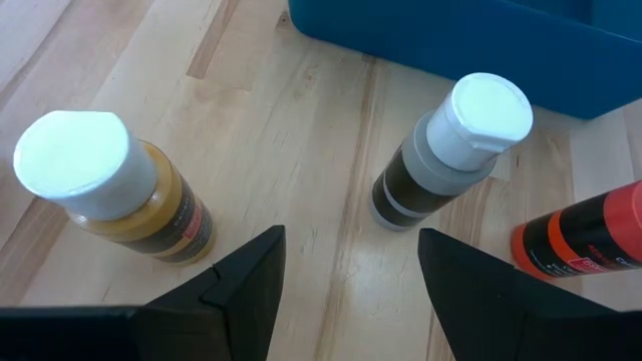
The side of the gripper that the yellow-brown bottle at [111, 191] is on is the left.
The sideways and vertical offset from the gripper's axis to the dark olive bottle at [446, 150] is 3cm right and 3cm up.
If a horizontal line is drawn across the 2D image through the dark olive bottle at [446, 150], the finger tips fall below it.
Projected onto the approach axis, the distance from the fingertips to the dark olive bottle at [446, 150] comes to 1cm.
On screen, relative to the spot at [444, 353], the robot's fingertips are higher.
